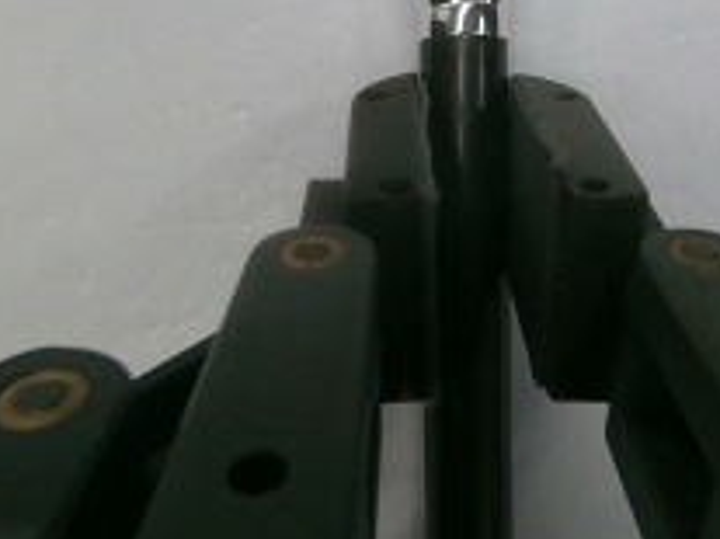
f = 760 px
distance from camera to the point at (342, 405)?
A. 6.1 centimetres
B. 10.5 centimetres
A. 6.1 centimetres
what depth is the point at (457, 43) at
A. 4.8 centimetres
B. 9.4 centimetres
B. 9.4 centimetres
Estimate the distance between the camera and the brush at pixel (464, 227).
A. 19.3 centimetres
B. 9.6 centimetres
B. 9.6 centimetres
What depth would a depth sensor at the camera report for the point at (356, 384)?
A. 19.1 centimetres
B. 10.9 centimetres
C. 6.2 centimetres
C. 6.2 centimetres
what is distance of the point at (12, 95) to the camera
A. 11.1 centimetres
B. 15.7 centimetres
C. 31.1 centimetres
D. 22.1 centimetres
A. 11.1 centimetres
The brush at pixel (464, 227) and the point at (509, 119): distance?
A. 1.5 centimetres
B. 2.6 centimetres
A. 1.5 centimetres
